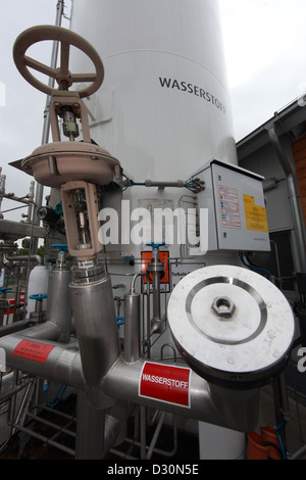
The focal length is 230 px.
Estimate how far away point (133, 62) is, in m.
1.694
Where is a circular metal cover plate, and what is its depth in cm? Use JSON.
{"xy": [231, 324], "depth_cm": 54.8}
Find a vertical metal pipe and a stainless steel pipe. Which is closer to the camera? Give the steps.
Vertical metal pipe: at (59, 302), depth ≈ 99.6 cm
Stainless steel pipe: at (95, 329), depth ≈ 66.8 cm
Compare the depths: 66.8 < 99.6
Closer: stainless steel pipe
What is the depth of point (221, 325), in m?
0.546
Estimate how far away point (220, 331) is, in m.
0.535
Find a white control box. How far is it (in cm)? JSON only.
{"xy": [234, 207], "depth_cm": 150.3}
